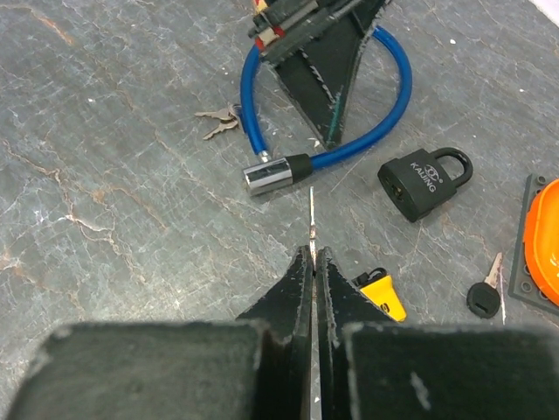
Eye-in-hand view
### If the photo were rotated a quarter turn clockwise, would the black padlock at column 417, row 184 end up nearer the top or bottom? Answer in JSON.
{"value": "bottom"}

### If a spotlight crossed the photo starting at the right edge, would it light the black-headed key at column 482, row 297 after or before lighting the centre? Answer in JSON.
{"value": "before"}

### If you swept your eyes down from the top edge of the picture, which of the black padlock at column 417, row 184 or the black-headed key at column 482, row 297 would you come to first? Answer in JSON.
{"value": "the black padlock"}

